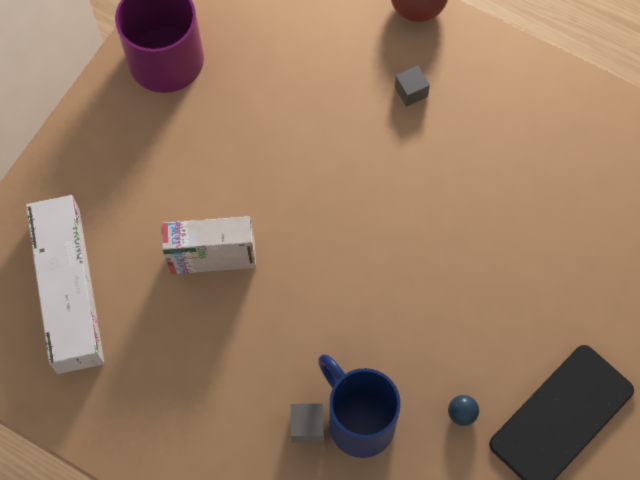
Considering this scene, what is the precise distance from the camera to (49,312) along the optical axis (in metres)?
1.211

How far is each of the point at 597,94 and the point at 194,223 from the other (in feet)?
1.563

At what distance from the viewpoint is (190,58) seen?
131.0cm

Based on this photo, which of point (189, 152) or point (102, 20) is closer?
point (189, 152)

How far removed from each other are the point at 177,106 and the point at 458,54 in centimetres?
32.1

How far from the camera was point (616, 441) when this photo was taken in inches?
47.33

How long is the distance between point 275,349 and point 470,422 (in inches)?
8.31

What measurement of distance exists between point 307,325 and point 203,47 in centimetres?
35.0

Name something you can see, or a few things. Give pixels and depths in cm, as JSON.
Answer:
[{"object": "mug", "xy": [360, 408], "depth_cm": 121.2}, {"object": "cube", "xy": [307, 423], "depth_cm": 117.8}]

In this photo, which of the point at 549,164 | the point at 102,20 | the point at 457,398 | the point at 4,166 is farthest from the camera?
the point at 102,20

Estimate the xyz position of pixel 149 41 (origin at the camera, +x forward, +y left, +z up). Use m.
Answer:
(1.367, 0.193, 0.224)

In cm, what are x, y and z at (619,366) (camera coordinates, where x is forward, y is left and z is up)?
(123.0, -30.5, -12.9)

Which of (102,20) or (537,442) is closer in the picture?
(537,442)

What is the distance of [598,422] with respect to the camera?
120.1 cm

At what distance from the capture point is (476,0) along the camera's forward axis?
218.0 centimetres

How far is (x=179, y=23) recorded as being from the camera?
1.361 m

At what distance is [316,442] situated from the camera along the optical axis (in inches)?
47.37

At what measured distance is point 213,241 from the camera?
120.4 centimetres
